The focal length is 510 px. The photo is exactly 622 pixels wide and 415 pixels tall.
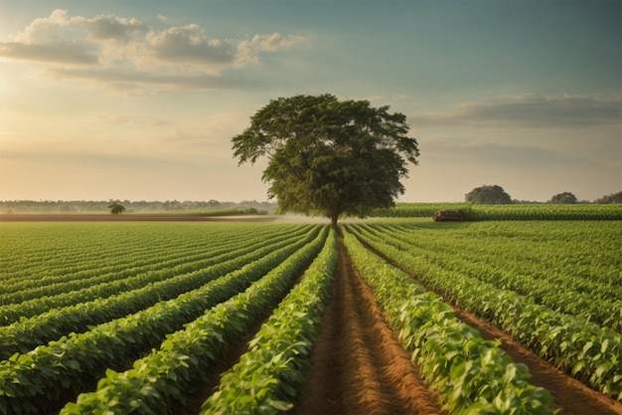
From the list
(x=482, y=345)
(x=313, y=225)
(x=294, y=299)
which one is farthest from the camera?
(x=313, y=225)

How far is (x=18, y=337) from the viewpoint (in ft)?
35.1

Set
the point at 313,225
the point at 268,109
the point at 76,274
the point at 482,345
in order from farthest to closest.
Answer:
the point at 313,225, the point at 268,109, the point at 76,274, the point at 482,345

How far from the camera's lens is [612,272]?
66.2 feet

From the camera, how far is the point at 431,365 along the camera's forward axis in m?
8.56

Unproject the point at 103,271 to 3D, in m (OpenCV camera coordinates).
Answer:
(-9.50, 2.92, 23.56)

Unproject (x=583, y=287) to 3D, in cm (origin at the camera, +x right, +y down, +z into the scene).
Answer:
(877, 255, 1652)

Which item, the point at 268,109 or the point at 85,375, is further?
the point at 268,109

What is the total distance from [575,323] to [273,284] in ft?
29.6

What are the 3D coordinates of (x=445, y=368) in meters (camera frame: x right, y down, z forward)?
(1.98, 2.37, 7.57)

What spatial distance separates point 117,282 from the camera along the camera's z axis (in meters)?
18.8

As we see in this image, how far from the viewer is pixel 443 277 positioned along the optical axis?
1811 centimetres

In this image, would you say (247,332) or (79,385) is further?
(247,332)

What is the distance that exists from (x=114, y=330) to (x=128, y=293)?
5.99m

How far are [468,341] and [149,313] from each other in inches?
290

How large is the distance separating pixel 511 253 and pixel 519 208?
47.7m

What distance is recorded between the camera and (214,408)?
5832 millimetres

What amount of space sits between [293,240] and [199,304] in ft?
86.0

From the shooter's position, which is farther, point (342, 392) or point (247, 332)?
point (247, 332)

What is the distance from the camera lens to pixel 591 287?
16438 mm

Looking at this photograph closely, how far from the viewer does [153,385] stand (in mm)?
6953

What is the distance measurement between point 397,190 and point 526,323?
48.8m

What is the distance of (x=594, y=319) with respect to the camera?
12.9 m
